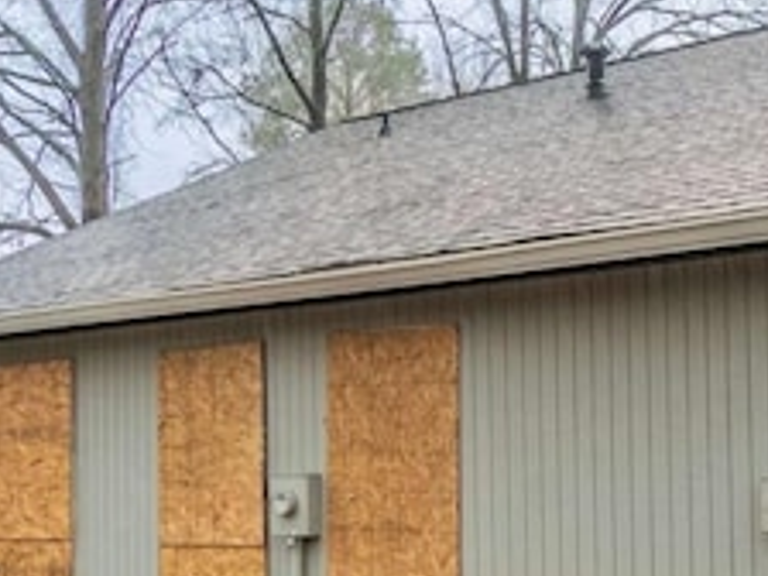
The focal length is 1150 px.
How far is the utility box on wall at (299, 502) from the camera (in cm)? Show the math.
Edge pixels: (295, 473), (295, 541)
Real span ≈ 35.4 cm
Span in pixels = 541 - 473 = 68 px
Depth = focal length × real span / span in pixels = 1150 × 35.4 / 68 = 598.7 cm
